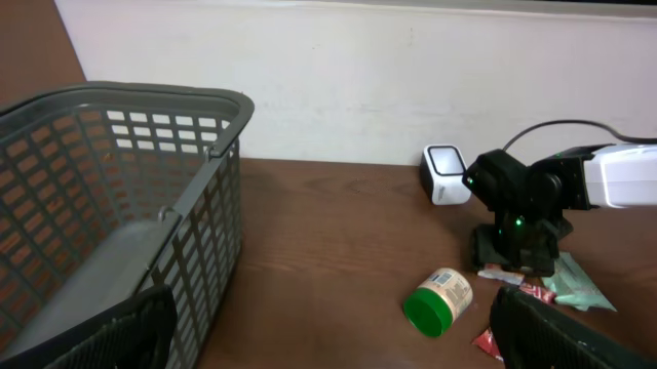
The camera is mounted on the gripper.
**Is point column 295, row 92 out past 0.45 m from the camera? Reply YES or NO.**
YES

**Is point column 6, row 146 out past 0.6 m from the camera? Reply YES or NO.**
NO

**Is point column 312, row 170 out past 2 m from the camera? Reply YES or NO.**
NO

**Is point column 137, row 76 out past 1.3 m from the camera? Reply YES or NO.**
NO

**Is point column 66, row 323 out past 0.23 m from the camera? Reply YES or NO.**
YES

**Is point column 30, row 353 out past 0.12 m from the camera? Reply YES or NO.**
NO

